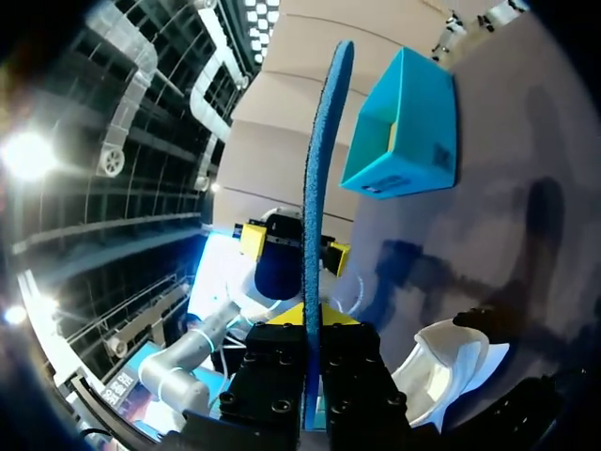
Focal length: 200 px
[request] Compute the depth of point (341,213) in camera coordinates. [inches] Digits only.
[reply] 73.8
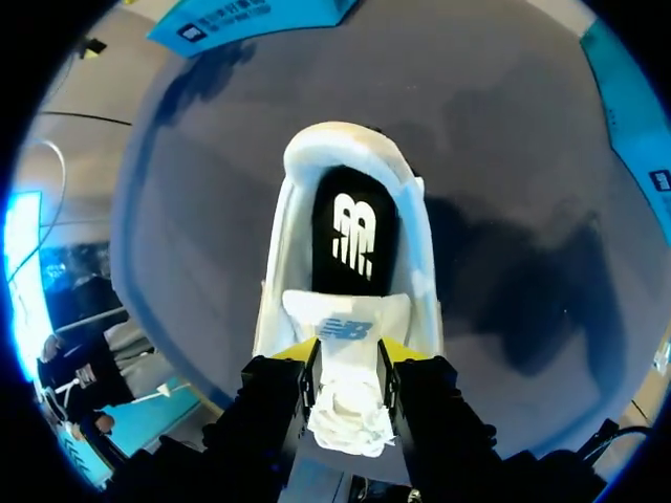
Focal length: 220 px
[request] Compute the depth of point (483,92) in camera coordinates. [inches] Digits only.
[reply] 5.7
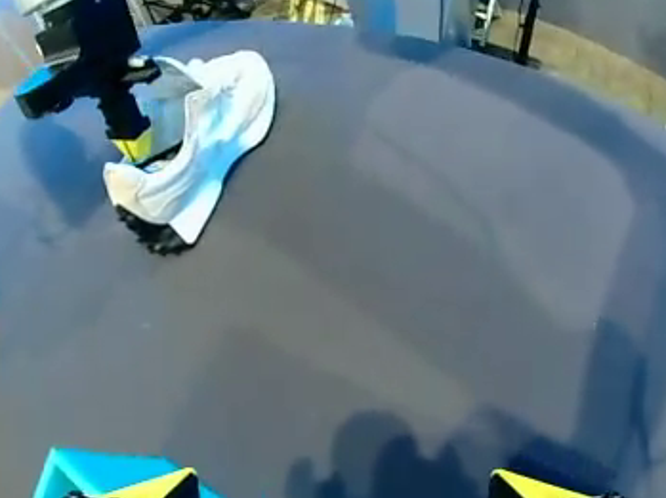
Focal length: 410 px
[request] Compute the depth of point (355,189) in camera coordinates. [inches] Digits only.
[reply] 16.7
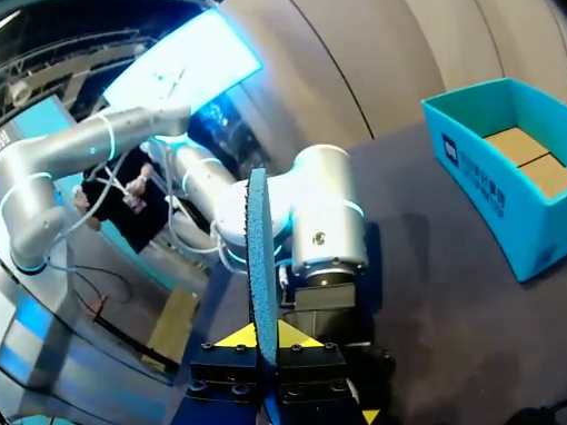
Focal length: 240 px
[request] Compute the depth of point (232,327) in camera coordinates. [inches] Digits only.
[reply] 16.5
